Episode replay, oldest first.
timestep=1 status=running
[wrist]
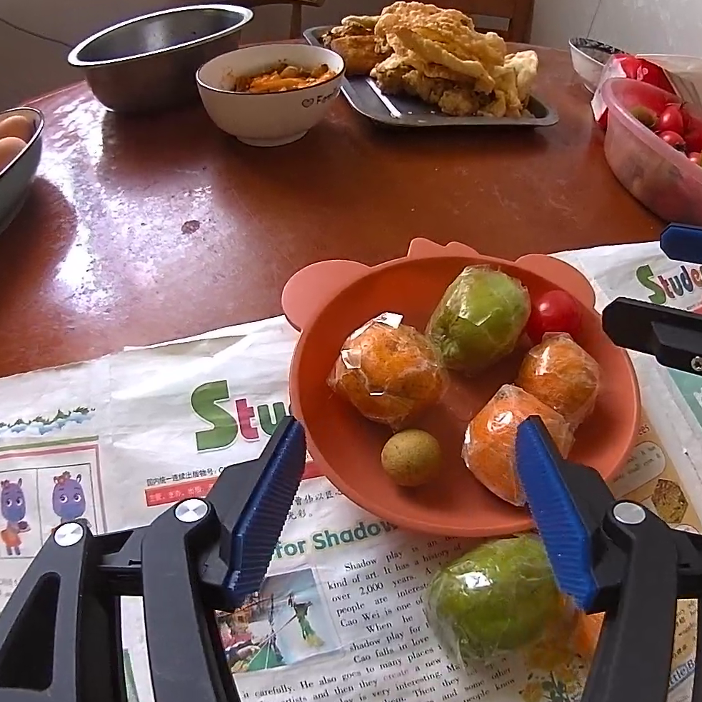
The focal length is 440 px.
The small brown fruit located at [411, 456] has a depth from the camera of 0.157 metres.
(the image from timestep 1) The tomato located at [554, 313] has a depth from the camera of 0.200 metres.
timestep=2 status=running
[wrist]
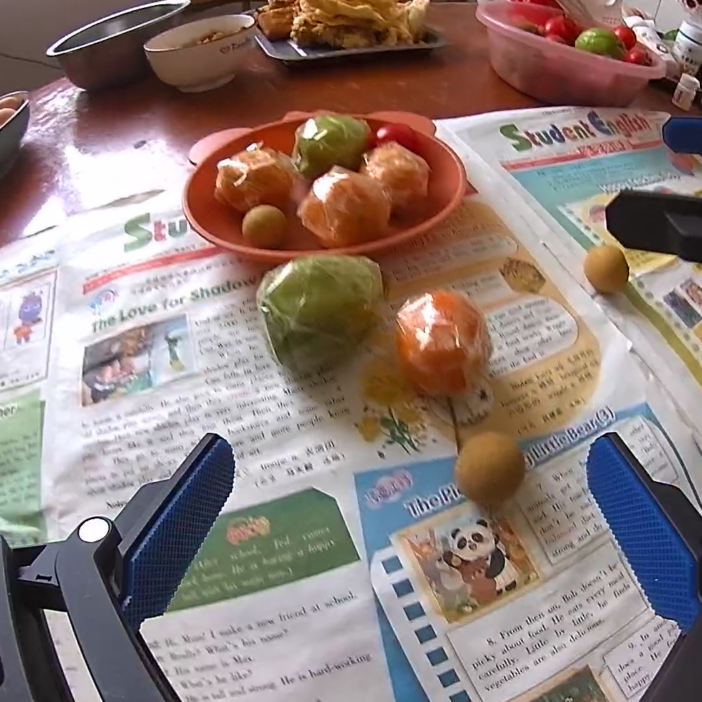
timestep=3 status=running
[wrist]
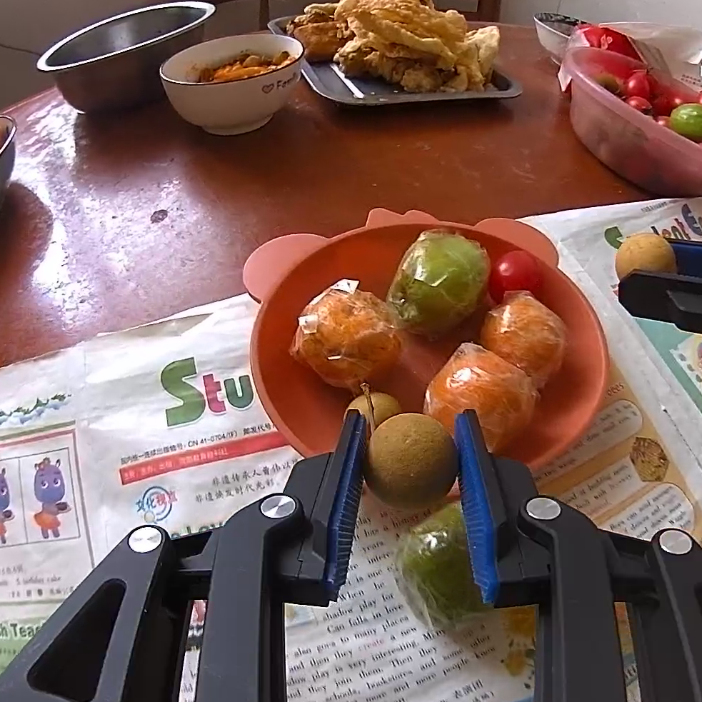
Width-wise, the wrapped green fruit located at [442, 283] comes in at 0.039 metres.
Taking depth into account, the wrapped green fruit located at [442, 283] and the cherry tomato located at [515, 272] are 0.041 metres apart.
